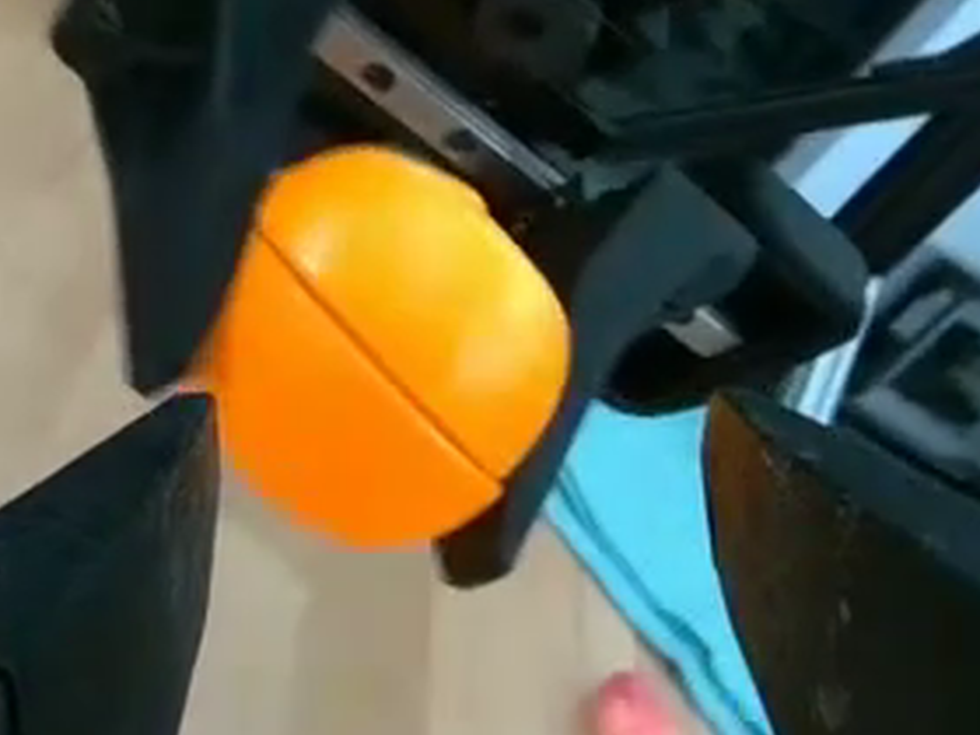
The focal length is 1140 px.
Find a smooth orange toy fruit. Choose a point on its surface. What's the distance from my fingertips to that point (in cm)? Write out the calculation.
Where the fingertips would meet: pixel (434, 440), depth ≈ 11.0 cm
Smooth orange toy fruit: pixel (383, 372), depth ≈ 14.6 cm
Ahead = object depth - fingertip depth = 14.6 - 11.0 = 3.6 cm
Right of the fingertips ≈ -0.3 cm
Down from the fingertips ≈ -0.2 cm
Total distance = sqrt(ahead^2 + right^2 + down^2) = sqrt(3.6^2 + (-0.3)^2 + (-0.2)^2) = 3.6 cm
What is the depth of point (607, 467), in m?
0.505
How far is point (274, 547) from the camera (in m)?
0.366
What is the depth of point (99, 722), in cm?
7.3
